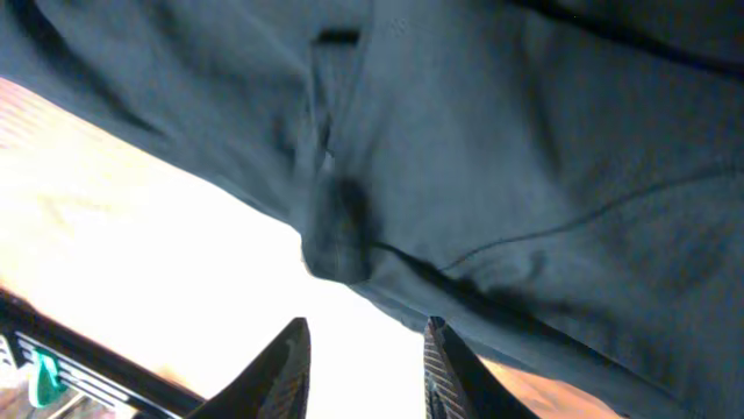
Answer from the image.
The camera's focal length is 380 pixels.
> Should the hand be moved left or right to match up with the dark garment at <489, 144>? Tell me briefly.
right
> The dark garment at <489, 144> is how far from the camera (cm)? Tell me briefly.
Somewhere near 13.6 cm.
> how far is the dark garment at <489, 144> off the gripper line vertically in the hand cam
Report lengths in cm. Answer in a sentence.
Moving 3.5 cm up aligns it.
